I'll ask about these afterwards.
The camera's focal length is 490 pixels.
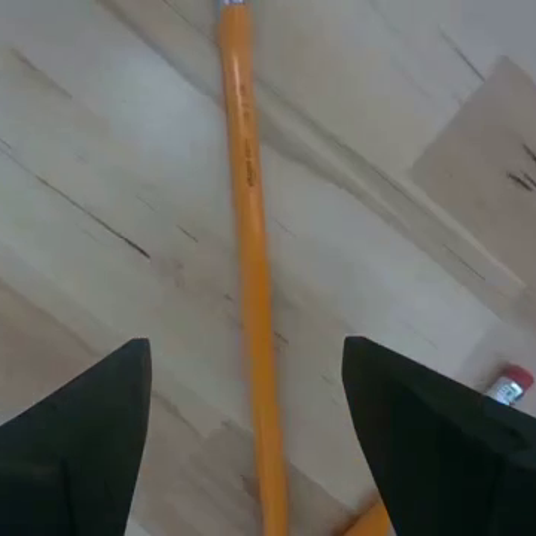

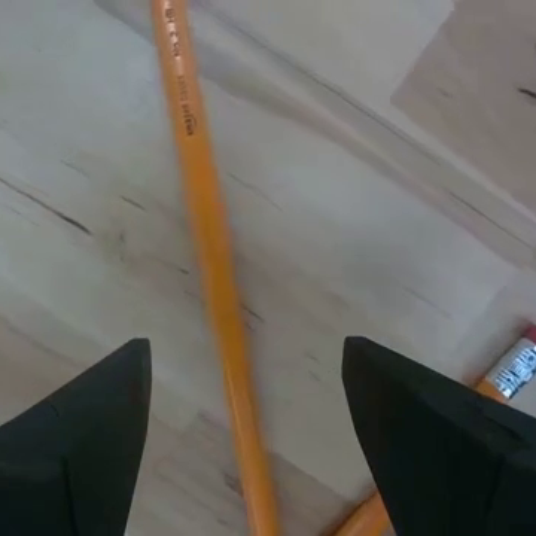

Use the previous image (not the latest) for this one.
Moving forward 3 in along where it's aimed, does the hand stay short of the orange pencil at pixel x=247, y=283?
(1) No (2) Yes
1
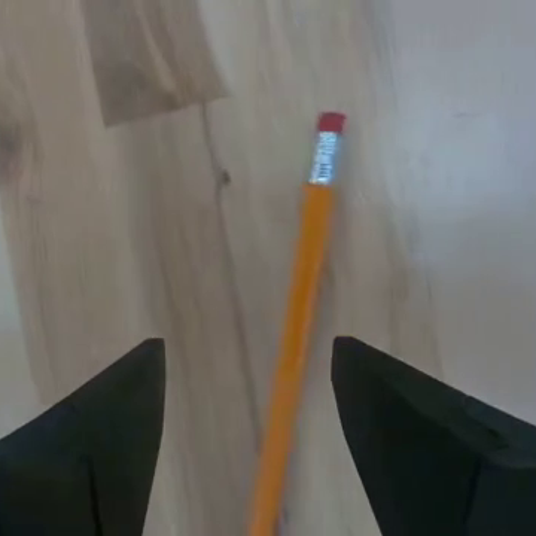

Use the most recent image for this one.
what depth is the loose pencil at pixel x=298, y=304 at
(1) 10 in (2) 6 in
2
